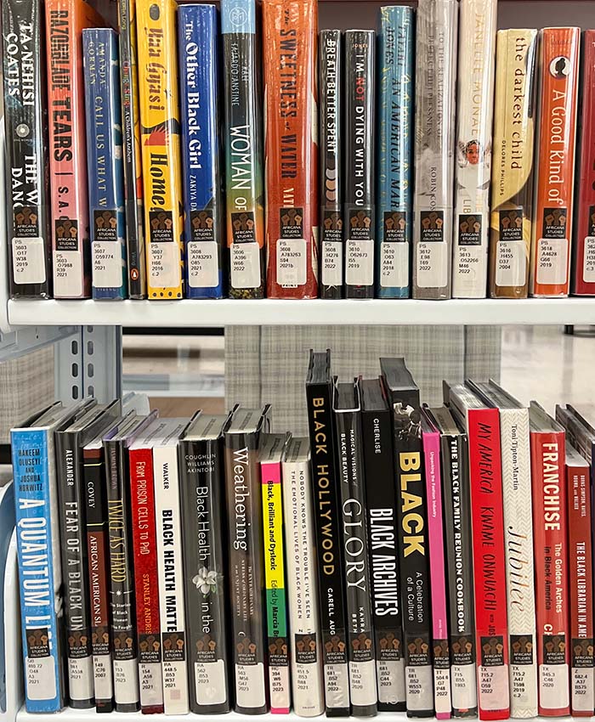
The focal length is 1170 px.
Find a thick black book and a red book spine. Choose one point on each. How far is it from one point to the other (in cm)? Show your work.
Thick black book: at (329, 531), depth ≈ 95.3 cm
Red book spine: at (488, 564), depth ≈ 94.9 cm
Offset in the image plane ≈ 13.2 cm
Depth offset = 95.3 - 94.9 = 0.4 cm
Straight-line distance = √(offset in the image plane² + depth offset²) = √(13.2² + 0.4²) = 13.2 cm
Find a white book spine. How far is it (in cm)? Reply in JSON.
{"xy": [520, 559], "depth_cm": 94.8}
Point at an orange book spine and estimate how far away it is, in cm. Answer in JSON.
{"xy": [556, 162], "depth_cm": 92.0}
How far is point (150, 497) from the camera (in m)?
0.962
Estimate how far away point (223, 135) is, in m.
0.932
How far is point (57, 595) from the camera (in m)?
0.970
